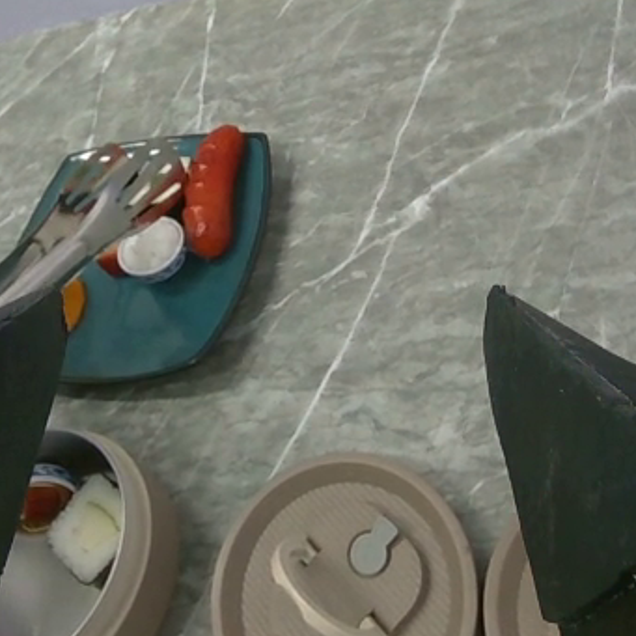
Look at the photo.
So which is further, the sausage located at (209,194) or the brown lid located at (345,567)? sausage
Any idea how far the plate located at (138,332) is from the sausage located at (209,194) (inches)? 3.6
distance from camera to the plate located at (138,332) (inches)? 17.1
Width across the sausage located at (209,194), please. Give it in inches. 1.1
